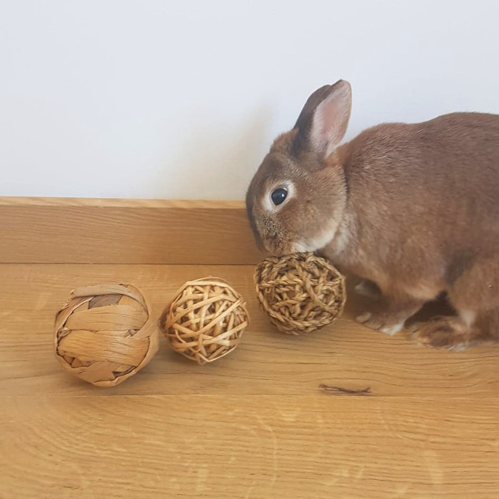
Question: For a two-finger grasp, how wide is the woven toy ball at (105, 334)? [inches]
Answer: 3.8in

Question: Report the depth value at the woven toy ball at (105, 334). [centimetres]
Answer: 72.2cm

